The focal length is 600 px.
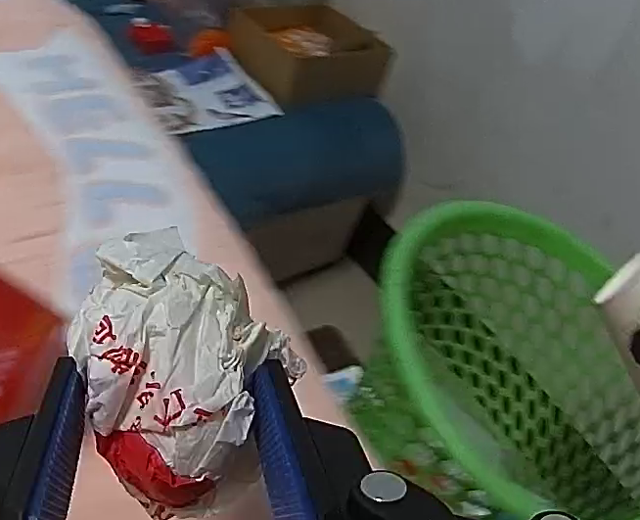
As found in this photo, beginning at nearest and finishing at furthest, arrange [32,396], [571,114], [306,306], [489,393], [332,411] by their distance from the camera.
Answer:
[32,396] → [332,411] → [489,393] → [571,114] → [306,306]

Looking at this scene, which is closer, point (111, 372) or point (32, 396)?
point (111, 372)

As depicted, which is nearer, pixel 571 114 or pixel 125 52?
pixel 571 114

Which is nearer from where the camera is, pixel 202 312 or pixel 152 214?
pixel 202 312

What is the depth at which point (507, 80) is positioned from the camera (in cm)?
98.7

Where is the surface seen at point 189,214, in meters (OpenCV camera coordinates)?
(-0.075, -0.026, 0.340)

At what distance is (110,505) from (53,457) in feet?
0.482

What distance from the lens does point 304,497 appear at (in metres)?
0.081

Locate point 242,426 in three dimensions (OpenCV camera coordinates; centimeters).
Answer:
(-1.4, 3.1, 11.0)

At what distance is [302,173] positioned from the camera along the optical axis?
99.1 centimetres

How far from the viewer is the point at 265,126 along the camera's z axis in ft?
3.231

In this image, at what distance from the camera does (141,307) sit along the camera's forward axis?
4.52 inches

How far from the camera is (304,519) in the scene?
0.255ft

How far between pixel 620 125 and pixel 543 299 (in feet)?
1.720

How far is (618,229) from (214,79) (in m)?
0.749

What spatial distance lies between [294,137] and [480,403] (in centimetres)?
59.7

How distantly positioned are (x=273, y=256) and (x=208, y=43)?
16.52 inches

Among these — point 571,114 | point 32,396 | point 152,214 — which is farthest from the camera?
point 571,114

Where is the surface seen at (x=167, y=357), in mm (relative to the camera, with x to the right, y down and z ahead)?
(-29, 19, 112)

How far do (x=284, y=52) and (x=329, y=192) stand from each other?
0.256 meters

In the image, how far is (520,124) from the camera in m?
0.993

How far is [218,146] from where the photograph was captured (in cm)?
91.6

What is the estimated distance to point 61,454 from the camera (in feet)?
0.281
